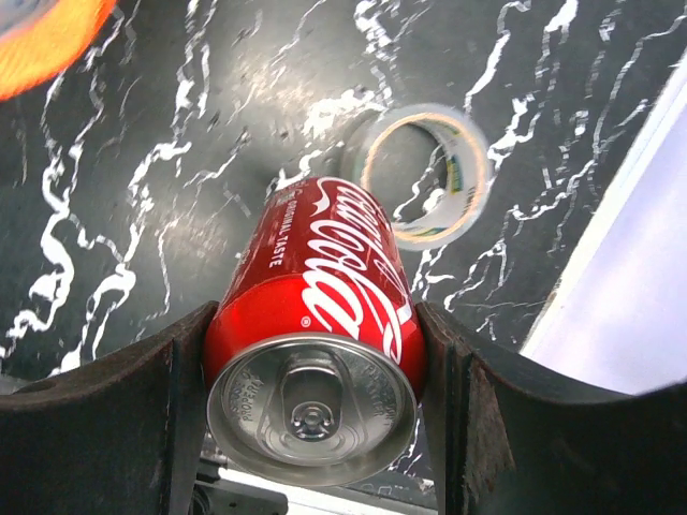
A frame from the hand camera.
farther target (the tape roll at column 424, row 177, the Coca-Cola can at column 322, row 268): tape roll
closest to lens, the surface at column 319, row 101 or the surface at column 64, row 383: surface at column 64, row 383
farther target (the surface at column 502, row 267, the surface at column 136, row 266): surface at column 502, row 267
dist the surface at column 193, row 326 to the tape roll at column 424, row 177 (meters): 0.24
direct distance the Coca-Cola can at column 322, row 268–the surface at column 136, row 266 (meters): 0.24
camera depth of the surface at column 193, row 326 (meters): 0.11
